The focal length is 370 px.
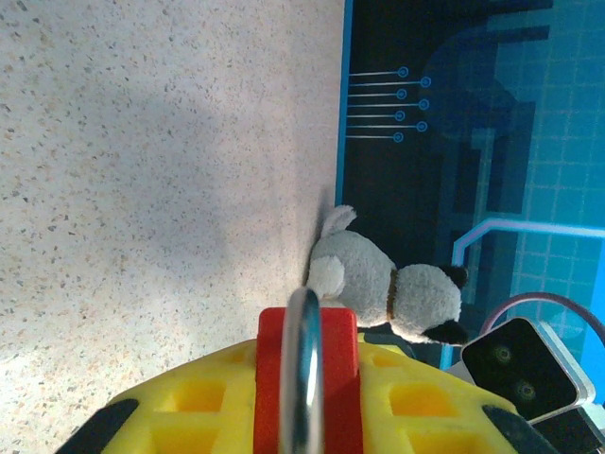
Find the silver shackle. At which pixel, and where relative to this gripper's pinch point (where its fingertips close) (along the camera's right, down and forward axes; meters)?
(304,369), offset (-0.001, -0.010, -0.030)

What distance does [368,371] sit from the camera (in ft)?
0.242

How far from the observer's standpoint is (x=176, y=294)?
30.5 cm

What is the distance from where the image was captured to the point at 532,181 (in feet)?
1.892

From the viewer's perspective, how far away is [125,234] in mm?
252

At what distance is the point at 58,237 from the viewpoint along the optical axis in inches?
8.27

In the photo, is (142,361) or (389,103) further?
(389,103)

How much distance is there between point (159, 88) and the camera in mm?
266

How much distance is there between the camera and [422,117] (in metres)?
0.632

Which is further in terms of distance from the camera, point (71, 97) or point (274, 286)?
point (274, 286)

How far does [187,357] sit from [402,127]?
20.29 inches

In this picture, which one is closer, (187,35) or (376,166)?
(187,35)

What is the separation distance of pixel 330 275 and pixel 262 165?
0.204 meters

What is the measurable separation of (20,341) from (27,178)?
8.8 centimetres

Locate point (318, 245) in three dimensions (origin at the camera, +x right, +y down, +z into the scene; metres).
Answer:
(0.024, 0.029, 0.559)

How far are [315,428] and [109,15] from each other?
0.261 metres

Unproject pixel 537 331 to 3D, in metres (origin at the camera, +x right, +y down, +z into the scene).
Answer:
(0.110, 0.049, 0.170)

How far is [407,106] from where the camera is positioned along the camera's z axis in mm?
639
